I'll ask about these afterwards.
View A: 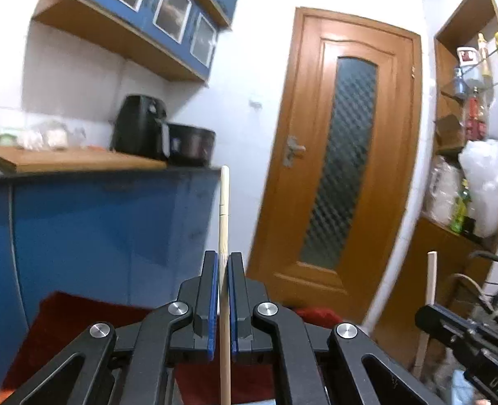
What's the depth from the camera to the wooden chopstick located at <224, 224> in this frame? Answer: The camera is 0.134 meters from the wooden chopstick located at <224, 224>.
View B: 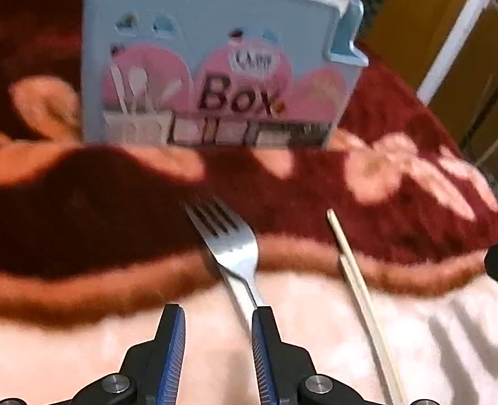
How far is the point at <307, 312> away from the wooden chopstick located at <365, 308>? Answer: They're about 0.035 meters apart.
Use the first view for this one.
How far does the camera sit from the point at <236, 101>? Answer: 1.465 meters or so.
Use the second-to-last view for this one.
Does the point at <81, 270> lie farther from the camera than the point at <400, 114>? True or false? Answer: false
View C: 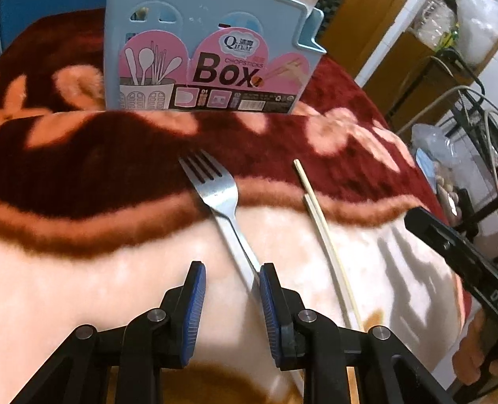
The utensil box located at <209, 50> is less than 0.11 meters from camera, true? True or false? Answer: false
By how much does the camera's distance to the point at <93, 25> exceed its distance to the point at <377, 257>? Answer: Looks like 0.056 meters.
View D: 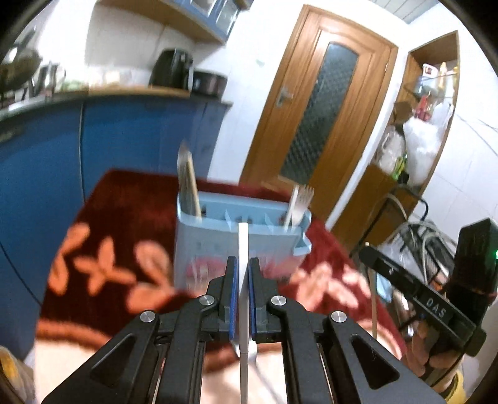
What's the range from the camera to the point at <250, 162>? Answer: I'd say 1.586 meters.
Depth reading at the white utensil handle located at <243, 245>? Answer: Its depth is about 0.126 meters.
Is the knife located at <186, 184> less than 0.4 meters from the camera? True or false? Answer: true
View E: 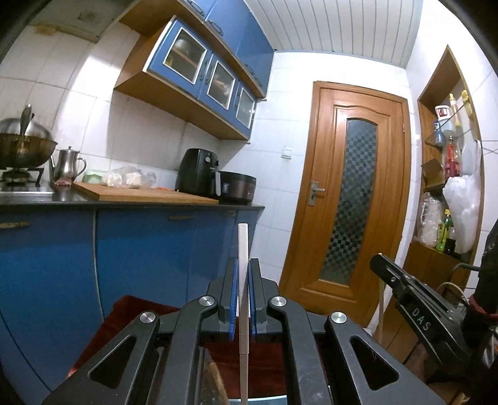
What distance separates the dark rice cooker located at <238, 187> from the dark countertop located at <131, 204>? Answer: Approximately 0.895 meters.
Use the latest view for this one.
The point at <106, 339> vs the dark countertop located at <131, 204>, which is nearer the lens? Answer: It looks like the point at <106, 339> is nearer.
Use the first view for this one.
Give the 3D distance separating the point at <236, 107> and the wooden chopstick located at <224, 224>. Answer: Estimated: 1.462 meters.
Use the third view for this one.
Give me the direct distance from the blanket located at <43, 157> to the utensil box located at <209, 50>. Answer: Around 0.139 meters.
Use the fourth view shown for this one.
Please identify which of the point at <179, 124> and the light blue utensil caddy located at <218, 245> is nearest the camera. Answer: The light blue utensil caddy located at <218, 245> is nearer the lens.
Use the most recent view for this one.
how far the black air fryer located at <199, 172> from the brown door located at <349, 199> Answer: They're about 1.049 meters apart.
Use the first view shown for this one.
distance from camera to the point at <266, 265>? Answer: 1.548 meters or so.
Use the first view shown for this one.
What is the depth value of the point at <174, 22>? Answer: Somewhere near 0.955 meters.
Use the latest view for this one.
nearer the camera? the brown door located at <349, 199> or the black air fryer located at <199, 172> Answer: It's the black air fryer.
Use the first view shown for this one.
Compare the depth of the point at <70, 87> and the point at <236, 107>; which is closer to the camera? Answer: Pretty sure it's the point at <70, 87>.
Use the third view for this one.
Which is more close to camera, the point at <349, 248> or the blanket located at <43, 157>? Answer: Going with the blanket located at <43, 157>.
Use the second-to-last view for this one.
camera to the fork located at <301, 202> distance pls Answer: The camera is 0.286 meters from the fork located at <301, 202>.
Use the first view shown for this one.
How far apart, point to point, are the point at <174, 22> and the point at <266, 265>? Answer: The distance is about 1.457 meters.
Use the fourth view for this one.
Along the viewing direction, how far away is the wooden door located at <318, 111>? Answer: It's about 1.258 meters away.
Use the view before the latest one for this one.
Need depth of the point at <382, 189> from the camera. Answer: Roughly 0.912 meters from the viewpoint.
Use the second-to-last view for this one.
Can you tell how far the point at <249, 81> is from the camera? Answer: It's 1.267 meters away.
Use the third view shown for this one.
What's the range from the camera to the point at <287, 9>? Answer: About 0.137 meters from the camera.
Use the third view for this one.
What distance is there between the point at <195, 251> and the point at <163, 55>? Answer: Somewhere around 0.134 meters.
